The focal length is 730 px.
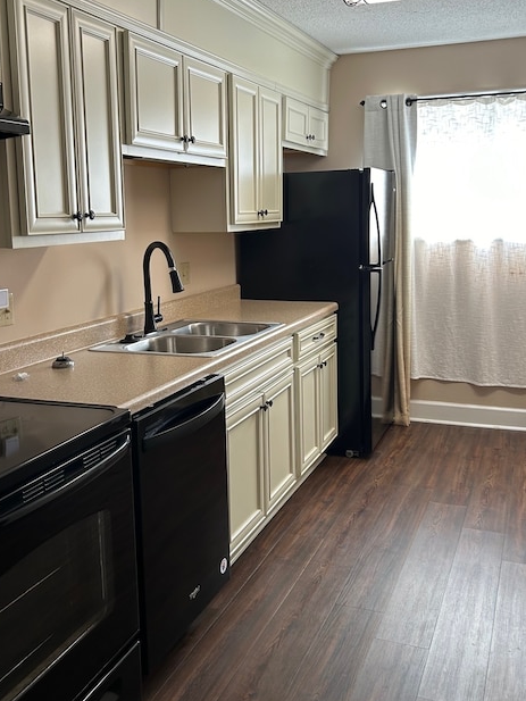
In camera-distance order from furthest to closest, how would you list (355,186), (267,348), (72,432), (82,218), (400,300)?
(400,300), (355,186), (267,348), (82,218), (72,432)

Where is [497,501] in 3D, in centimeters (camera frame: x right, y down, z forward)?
(116, 74, 366)

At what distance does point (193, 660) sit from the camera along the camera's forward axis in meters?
2.43

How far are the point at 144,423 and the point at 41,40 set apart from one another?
1160 mm

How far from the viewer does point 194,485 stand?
2.41 metres

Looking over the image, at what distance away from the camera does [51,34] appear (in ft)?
6.95

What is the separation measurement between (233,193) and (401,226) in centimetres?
163

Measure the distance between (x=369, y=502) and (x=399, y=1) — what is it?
8.11ft

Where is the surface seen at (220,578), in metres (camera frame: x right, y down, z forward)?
(-0.15, 0.82, 2.67)

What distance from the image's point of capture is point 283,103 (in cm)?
397

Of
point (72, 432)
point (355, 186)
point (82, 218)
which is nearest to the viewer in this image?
point (72, 432)

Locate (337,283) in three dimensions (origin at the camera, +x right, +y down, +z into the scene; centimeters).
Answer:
(43, -38, 413)

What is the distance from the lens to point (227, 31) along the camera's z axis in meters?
3.28

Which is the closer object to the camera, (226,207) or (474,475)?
(226,207)

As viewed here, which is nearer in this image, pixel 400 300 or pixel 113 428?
pixel 113 428

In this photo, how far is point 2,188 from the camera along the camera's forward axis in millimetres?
2030

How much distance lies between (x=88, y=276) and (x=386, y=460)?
2.17 meters

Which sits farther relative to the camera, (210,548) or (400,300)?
(400,300)

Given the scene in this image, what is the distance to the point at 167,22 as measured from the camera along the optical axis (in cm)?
276

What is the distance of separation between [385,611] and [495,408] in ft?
8.05

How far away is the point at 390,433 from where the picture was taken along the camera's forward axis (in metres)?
4.78

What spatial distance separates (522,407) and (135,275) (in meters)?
2.81

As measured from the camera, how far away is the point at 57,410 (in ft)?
6.56
